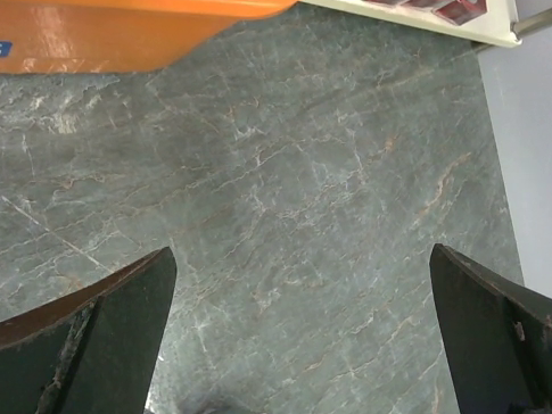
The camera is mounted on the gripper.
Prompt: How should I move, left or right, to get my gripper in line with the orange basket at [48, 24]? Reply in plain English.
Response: Relative to the gripper, the orange basket at [48, 24] is on the left.

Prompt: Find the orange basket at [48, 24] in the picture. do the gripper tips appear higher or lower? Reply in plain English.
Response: The gripper tips are lower in the picture.

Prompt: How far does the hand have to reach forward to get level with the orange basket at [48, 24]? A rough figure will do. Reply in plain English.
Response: The axial distance from the jaws to the orange basket at [48, 24] is 0.12 m.

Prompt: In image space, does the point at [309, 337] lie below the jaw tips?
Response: Yes.

